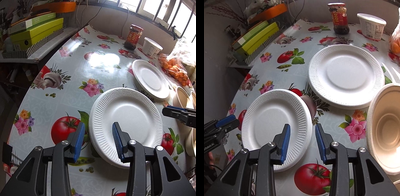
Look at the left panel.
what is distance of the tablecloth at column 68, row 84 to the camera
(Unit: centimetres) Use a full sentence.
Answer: The distance between the lens and the tablecloth at column 68, row 84 is 21.8 centimeters.
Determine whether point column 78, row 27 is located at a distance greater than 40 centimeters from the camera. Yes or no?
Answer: yes
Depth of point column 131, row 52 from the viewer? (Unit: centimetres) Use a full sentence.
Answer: Point column 131, row 52 is at a depth of 39.8 centimeters.
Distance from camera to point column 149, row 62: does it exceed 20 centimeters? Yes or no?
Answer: yes
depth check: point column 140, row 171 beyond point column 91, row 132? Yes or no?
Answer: no
